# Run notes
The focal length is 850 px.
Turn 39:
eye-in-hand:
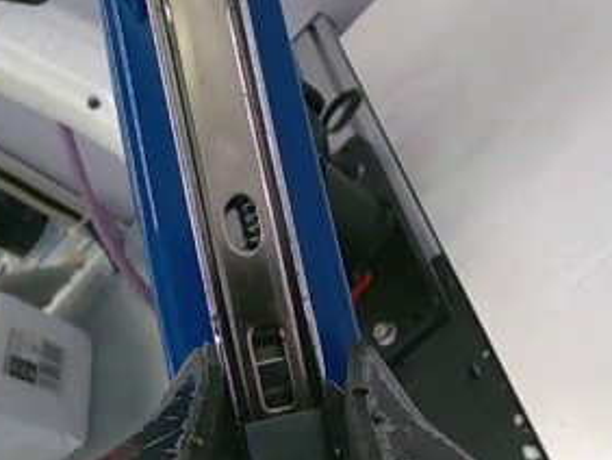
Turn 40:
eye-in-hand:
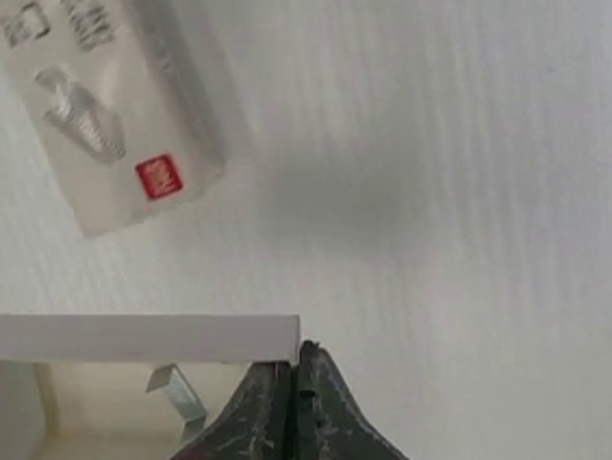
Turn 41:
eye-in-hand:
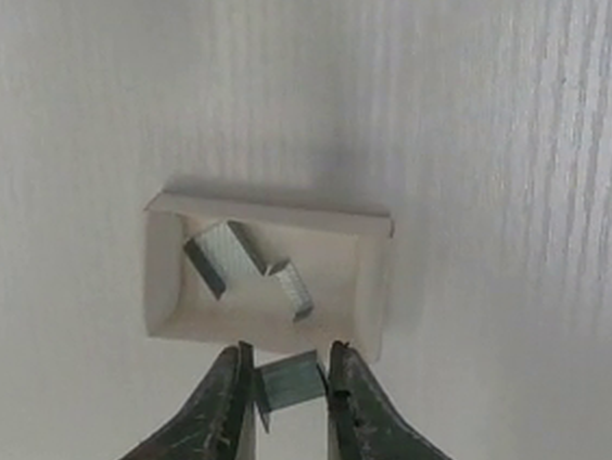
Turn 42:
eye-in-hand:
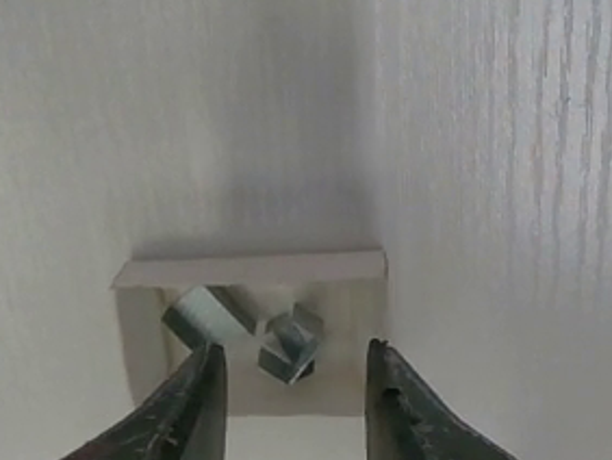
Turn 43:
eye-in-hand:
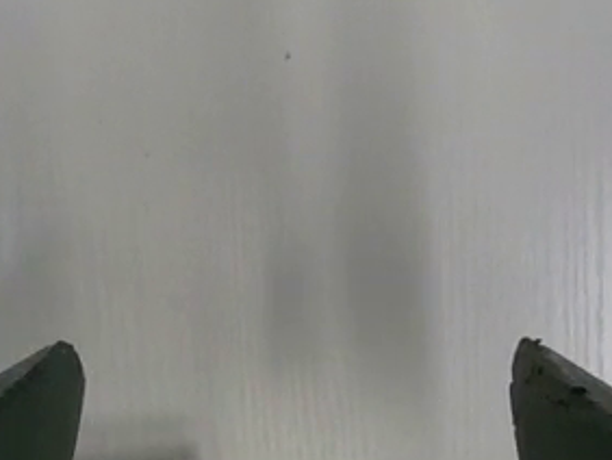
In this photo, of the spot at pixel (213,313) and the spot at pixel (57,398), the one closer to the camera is the spot at pixel (57,398).
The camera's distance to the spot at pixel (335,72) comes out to 26.2 centimetres.
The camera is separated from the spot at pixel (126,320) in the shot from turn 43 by 27.2 centimetres.
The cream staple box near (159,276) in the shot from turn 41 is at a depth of 19.1 centimetres.
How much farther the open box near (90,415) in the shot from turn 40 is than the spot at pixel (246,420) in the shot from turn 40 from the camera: 4.1 centimetres.
